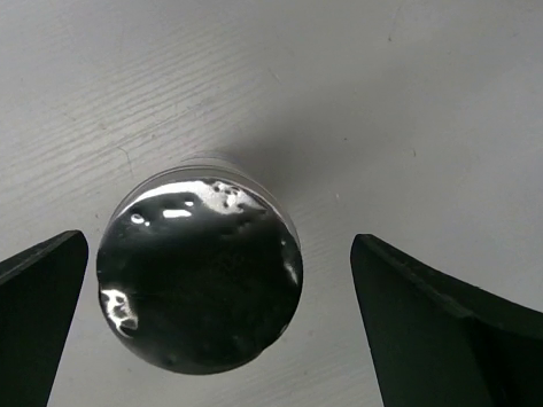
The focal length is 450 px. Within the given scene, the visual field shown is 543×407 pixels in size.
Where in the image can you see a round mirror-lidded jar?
[199, 274]

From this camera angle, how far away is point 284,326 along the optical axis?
0.123 m

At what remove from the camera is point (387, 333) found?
11.9 cm

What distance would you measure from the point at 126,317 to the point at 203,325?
0.020 metres

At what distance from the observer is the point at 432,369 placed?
9.3 cm

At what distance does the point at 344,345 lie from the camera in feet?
0.944

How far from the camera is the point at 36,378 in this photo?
110 millimetres

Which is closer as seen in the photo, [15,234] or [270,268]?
[270,268]

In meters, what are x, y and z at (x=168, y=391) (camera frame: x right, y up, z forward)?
(-0.065, -0.118, 0.278)

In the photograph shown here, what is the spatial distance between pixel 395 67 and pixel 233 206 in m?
0.188

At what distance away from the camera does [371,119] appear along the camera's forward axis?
0.268 m

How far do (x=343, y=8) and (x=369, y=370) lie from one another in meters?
0.222

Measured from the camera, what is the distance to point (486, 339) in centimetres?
7.4

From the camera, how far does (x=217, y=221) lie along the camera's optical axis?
11.6cm

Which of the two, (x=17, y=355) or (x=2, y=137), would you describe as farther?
(x=2, y=137)

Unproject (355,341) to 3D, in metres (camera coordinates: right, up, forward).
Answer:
(0.052, -0.086, 0.288)

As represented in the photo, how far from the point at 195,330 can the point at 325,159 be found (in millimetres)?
169

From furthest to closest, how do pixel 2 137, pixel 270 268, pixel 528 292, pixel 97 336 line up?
pixel 528 292, pixel 97 336, pixel 2 137, pixel 270 268
